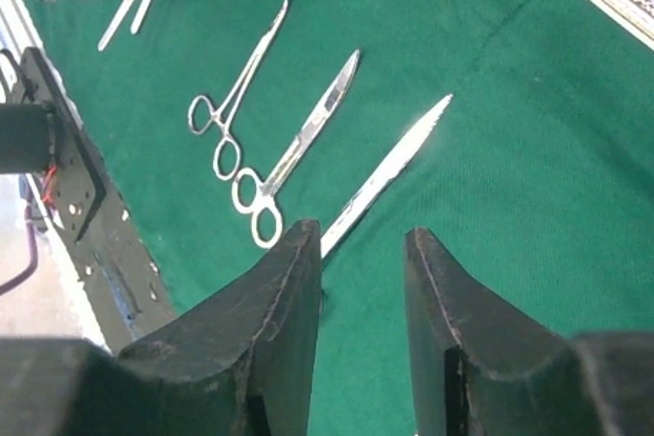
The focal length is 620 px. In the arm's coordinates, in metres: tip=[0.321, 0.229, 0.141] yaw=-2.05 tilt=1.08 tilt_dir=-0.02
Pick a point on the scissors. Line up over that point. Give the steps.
Scissors: at (221, 113)
Spot straight below the gripper: (567, 219)
Offset right in the picture ≈ -0.229 m
Offset up in the picture ≈ 0.061 m
Picture right, in the arm's axes = (cos(yaw), sin(yaw)) = (cos(-2.05), sin(-2.05)) = (-0.461, -0.887)
Picture up, in the arm's axes = (-sin(yaw), cos(yaw)) = (0.887, -0.461)
Move = offset right * picture right + offset up * picture up = -0.229 * (-0.461, -0.887) + 0.061 * (0.887, -0.461) = (0.160, 0.175) m
Goal = tip + move = (0.321, 0.229) + (0.160, 0.175) = (0.481, 0.404) m
Length of the move = sqrt(0.160^2 + 0.175^2) = 0.237 m
Lined up before moving (within 0.02 m)? 0.237 >= 0.02, so no
